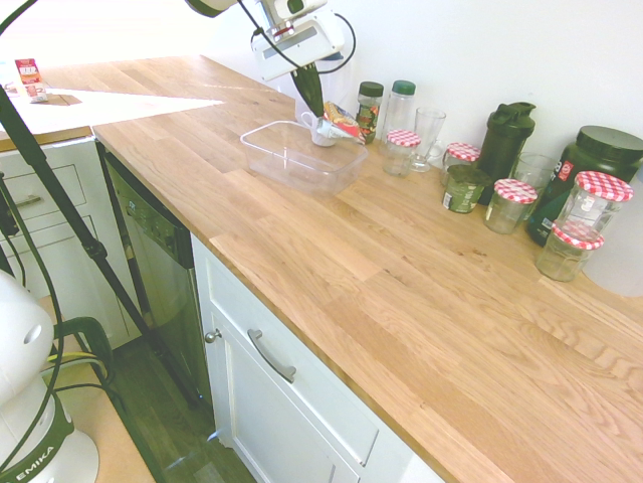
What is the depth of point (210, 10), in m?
0.655
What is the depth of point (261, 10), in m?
0.713
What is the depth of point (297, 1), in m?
0.671
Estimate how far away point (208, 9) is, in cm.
65.1
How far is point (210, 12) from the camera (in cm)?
66.0
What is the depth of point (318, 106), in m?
0.783
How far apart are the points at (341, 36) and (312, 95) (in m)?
0.122
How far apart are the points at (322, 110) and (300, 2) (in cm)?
19.1
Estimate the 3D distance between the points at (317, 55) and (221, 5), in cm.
17.9
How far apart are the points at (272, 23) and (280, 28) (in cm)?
1.8
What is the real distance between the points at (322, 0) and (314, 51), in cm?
8.0
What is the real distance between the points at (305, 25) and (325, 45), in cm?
4.9
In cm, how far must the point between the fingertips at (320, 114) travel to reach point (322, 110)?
1.2
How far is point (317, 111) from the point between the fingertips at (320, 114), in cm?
1.5
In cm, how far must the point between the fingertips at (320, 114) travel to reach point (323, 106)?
1.7
